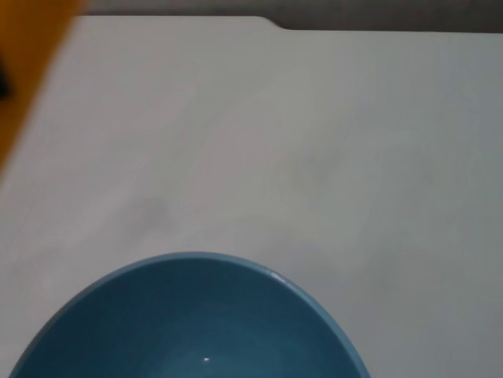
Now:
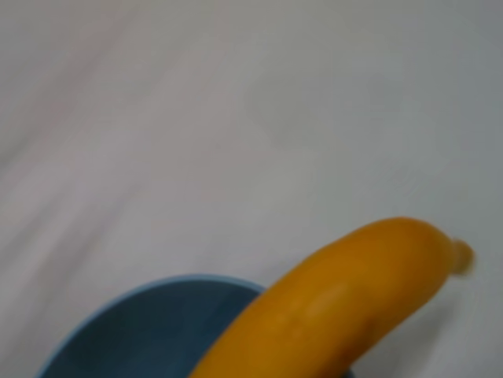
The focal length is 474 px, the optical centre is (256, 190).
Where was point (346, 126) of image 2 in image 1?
[364, 195]
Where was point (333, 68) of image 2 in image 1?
[349, 145]
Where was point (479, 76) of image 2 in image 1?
[484, 142]
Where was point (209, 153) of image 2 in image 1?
[243, 228]
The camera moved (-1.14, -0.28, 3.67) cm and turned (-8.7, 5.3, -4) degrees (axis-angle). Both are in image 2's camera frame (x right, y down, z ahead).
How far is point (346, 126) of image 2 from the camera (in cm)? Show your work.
Match in image 1: (364, 195)
Lens distortion: small
Without the rotation = (364, 195) rotated by (8.7, -5.3, 4) degrees = (321, 129)
Disparity in x = 321 - 346 = -25 px
Pixels from centre = 321 - 256 = 65 px
Depth = (focal length * move right - pixels from centre * move ahead) / disparity = (474 * (-1.14) - 65 * 3.67) / (-25) = (-540.36 - 238.55) / (-25) = -778.91 / (-25) = 31.2 cm
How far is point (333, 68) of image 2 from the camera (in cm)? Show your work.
Match in image 1: (349, 145)
Lens distortion: small
Without the rotation = (349, 145) rotated by (8.7, -5.3, 4) degrees = (311, 77)
Disparity in x = 311 - 333 = -22 px
Pixels from centre = 311 - 256 = 55 px
Depth = (focal length * move right - pixels from centre * move ahead) / disparity = (474 * (-1.14) - 55 * 3.67) / (-22) = (-540.36 - 201.85) / (-22) = -742.21 / (-22) = 33.7 cm
